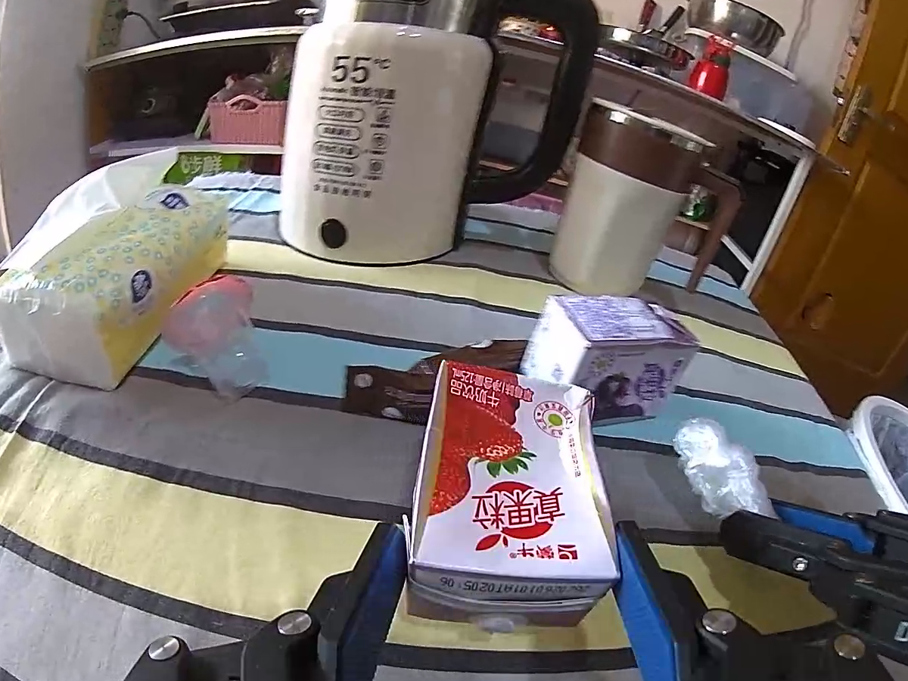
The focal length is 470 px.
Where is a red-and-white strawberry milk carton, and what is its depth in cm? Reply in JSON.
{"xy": [511, 531], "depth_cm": 10.9}
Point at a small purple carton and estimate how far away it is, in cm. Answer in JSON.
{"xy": [629, 350], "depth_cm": 19.2}
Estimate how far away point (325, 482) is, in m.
0.164
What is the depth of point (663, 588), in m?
0.088
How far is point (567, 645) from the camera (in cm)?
13.9
